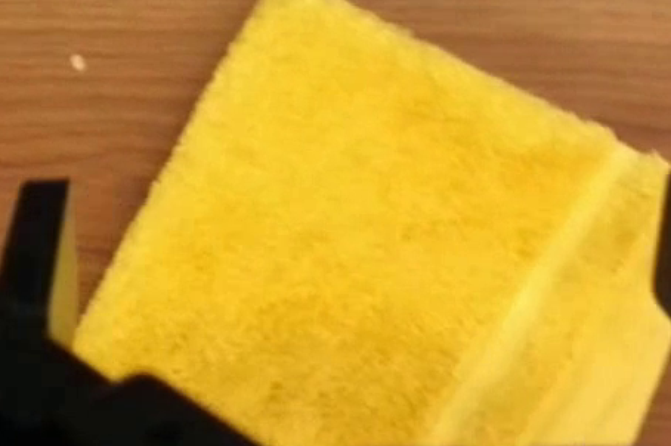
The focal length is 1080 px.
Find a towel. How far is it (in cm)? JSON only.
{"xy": [361, 210], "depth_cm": 37.2}
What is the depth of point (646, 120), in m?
0.38
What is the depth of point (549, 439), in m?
0.36
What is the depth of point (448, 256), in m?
0.37
